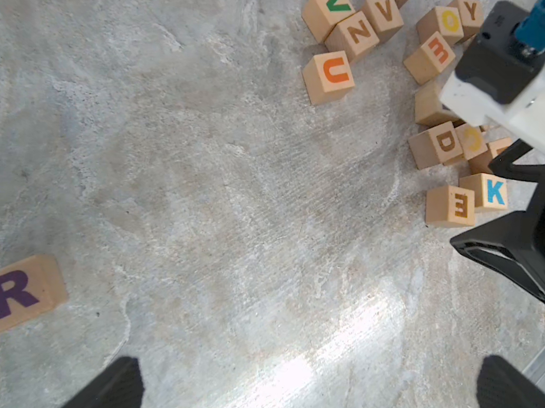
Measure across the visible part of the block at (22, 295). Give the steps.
Physical size ≈ 2.9 cm
Edge pixels: (10, 264), (32, 318)
Size in the image = √((32 − 10)² + (318 − 264)²) = 58 px
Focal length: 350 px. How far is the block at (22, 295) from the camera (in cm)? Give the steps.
Depth = focal length × physical size ÷ size in the image = 350 × 2.9 ÷ 58 = 17.5 cm
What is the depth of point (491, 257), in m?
0.232
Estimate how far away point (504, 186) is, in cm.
33.1
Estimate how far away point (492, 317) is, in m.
0.335
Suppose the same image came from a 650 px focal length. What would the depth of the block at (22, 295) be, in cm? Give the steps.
Depth = focal length × physical size ÷ size in the image = 650 × 2.9 ÷ 58 = 32.5 cm
